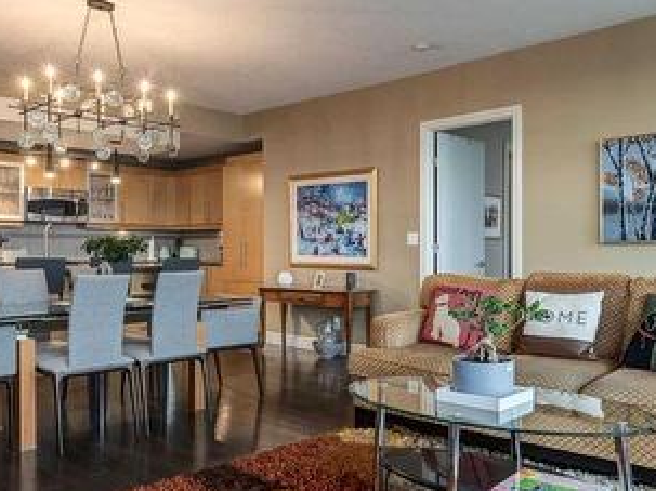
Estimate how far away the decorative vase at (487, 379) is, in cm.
232.8
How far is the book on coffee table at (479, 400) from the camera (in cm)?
230.5
